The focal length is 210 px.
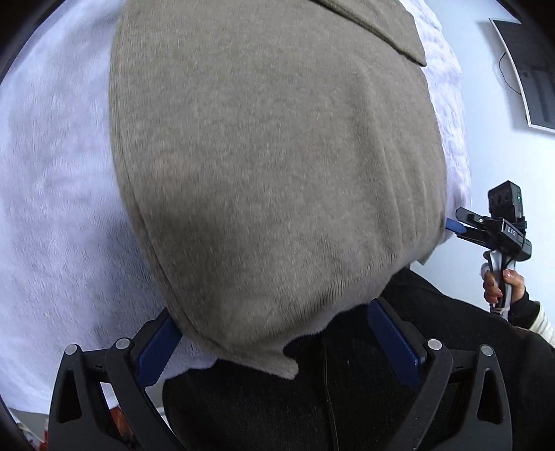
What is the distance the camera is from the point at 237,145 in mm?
104

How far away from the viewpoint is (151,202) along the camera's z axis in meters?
0.086

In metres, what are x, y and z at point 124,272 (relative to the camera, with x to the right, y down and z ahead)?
(-0.081, 0.019, 0.089)

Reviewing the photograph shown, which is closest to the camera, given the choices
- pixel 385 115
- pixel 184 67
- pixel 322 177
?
pixel 184 67

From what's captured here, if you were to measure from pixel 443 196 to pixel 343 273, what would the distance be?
0.730 ft

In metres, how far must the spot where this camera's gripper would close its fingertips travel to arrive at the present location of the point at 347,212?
0.069

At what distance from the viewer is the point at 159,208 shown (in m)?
0.089

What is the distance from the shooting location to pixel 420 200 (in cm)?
18.8

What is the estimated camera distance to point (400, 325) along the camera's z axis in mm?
77

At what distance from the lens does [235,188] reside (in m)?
0.105

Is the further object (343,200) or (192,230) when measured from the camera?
(343,200)

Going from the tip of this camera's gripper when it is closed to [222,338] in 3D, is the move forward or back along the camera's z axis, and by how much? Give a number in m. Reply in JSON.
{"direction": "back", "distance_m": 0.024}

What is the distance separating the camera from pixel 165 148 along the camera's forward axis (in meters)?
0.086

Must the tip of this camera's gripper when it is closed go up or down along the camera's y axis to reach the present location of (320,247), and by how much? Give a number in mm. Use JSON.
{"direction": "up", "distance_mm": 27}

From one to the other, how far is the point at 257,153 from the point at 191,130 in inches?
1.47

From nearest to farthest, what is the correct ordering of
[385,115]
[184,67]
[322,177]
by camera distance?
[184,67] → [322,177] → [385,115]

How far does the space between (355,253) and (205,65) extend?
15.1 centimetres

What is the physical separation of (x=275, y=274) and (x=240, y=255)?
0.022 metres

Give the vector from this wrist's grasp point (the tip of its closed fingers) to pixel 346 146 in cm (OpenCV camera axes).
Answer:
(4.8, -9.8, 0.8)

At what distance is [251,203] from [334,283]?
7.4 cm

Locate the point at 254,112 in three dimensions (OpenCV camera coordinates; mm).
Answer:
(-14, -69, 106)

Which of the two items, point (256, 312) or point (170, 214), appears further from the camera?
point (256, 312)

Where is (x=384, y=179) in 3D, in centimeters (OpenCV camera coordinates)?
(8.2, -4.4, 15.0)

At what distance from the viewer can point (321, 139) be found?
0.129m

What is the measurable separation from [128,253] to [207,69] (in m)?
0.106

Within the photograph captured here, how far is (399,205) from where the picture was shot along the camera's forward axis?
16.6 cm
